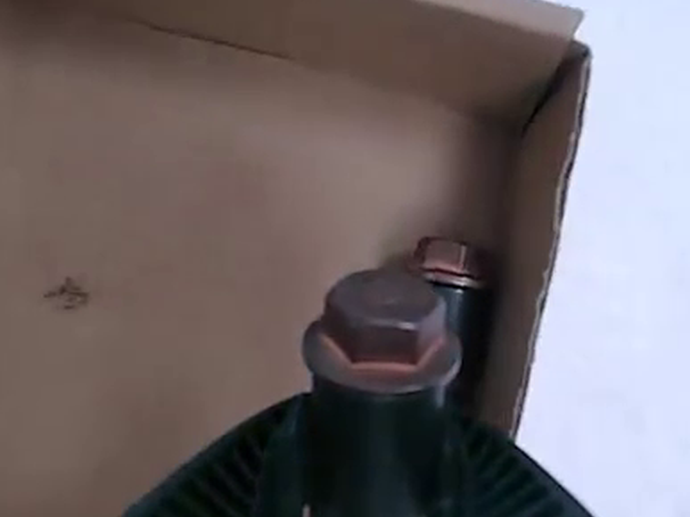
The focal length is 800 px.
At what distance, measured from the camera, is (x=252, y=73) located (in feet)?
0.619

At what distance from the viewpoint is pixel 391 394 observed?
0.350 feet

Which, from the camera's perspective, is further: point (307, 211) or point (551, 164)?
point (307, 211)

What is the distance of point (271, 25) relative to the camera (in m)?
0.173

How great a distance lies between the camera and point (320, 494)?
0.120 meters

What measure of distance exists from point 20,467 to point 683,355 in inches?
5.88

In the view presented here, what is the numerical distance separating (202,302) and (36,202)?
4.4 centimetres

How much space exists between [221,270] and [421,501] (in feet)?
0.270

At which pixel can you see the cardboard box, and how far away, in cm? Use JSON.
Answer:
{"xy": [75, 132], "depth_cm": 18.9}

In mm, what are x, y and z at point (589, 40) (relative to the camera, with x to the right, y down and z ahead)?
(57, -51, 188)

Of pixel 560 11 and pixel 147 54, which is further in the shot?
pixel 147 54

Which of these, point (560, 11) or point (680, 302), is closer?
point (560, 11)

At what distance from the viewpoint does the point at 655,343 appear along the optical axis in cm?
17.8

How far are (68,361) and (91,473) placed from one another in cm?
2.5

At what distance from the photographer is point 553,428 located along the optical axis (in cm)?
17.6

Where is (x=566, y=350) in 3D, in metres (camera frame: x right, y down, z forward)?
(0.050, 0.021, 0.178)

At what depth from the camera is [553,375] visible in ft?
0.583

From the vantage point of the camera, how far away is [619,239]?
18.1 centimetres
